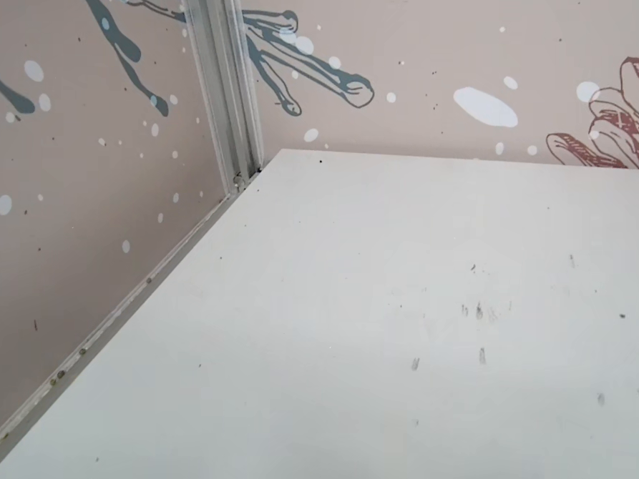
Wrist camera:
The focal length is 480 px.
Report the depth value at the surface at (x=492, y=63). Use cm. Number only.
45

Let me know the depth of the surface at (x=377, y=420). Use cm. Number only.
26

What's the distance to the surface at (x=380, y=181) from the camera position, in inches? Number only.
18

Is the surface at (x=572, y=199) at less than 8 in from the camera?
no

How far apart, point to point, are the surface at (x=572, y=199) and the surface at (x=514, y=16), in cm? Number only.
16

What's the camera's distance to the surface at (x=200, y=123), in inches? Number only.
21

